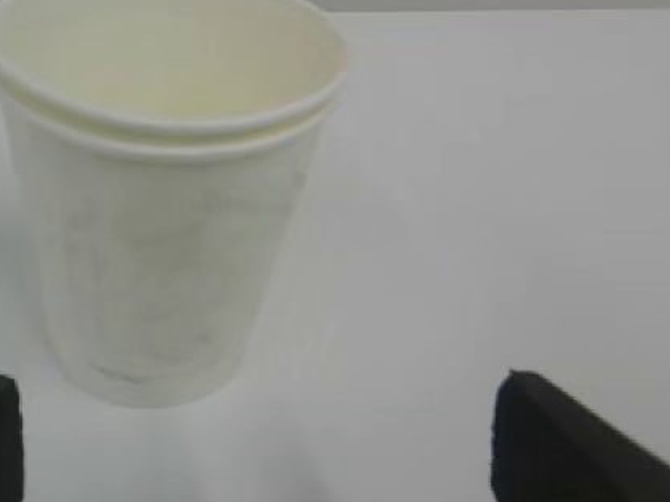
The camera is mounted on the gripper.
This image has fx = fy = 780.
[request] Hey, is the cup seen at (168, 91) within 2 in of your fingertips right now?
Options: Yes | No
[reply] No
